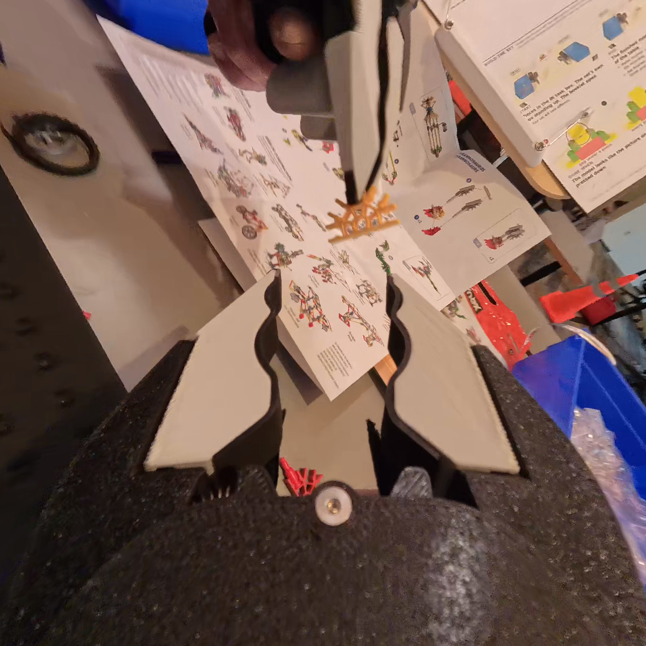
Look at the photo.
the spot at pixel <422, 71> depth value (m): 0.392
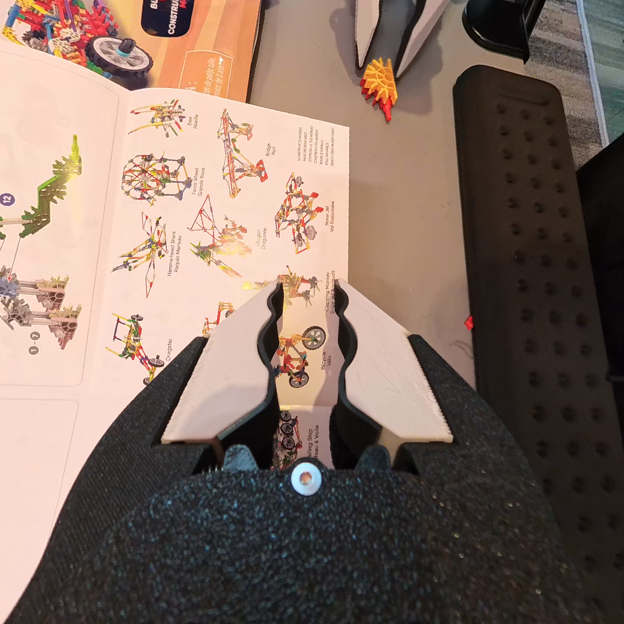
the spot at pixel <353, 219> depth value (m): 0.196
